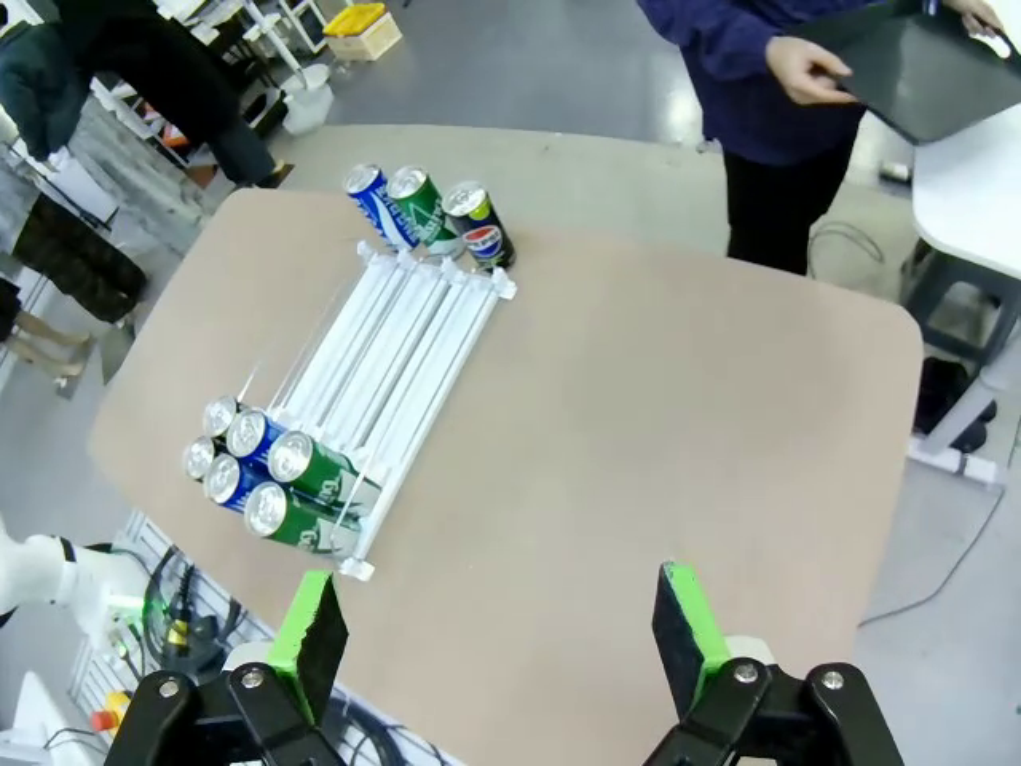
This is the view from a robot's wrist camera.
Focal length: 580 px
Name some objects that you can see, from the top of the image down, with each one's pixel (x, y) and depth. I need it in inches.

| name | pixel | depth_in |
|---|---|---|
| yellow bin | [362, 31] | 101.3 |
| white trash can | [310, 98] | 101.9 |
| blue soda can | [366, 184] | 26.1 |
| green soda can | [412, 189] | 24.9 |
| black pepsi can | [469, 208] | 24.0 |
| black stool | [935, 272] | 42.1 |
| white can rack | [374, 380] | 27.2 |
| blue soda can | [251, 436] | 21.3 |
| green soda can | [297, 460] | 20.1 |
| blue soda can | [228, 482] | 20.8 |
| green soda can | [272, 511] | 19.6 |

